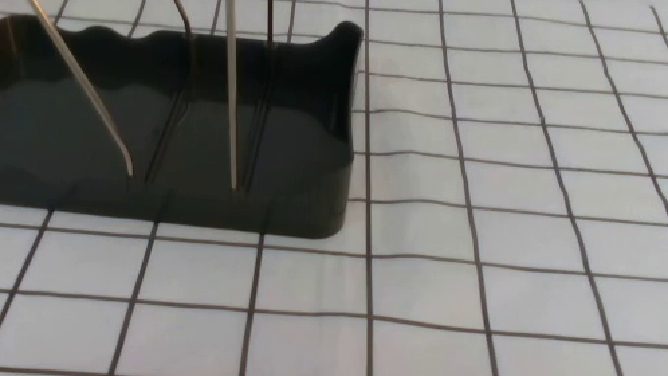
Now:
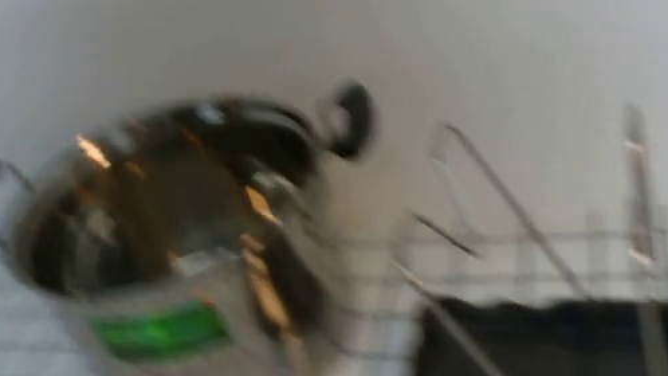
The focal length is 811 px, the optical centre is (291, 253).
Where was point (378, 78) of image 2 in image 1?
out of view
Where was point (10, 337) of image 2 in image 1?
out of view
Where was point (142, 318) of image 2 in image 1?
out of view
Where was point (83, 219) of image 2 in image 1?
out of view
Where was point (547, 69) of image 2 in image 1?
out of view
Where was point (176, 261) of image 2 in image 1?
out of view
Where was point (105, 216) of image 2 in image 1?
out of view
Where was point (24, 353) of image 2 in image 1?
out of view
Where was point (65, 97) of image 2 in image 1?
out of view
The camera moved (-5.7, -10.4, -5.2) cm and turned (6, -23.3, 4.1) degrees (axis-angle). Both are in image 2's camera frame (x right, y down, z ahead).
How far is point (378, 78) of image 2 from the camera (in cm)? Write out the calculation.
Same point in image 1: out of view, so can't triangulate
Depth by eye ≈ 59.5 cm
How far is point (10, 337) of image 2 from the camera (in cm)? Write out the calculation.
Same point in image 1: out of view, so can't triangulate
Depth by eye ≈ 68.0 cm
